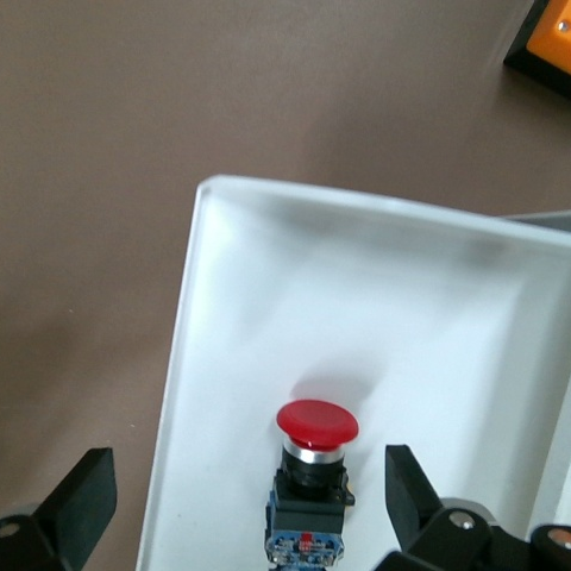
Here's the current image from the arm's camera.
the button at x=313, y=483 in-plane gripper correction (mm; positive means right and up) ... [26, -31]
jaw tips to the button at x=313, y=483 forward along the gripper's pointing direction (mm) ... 35
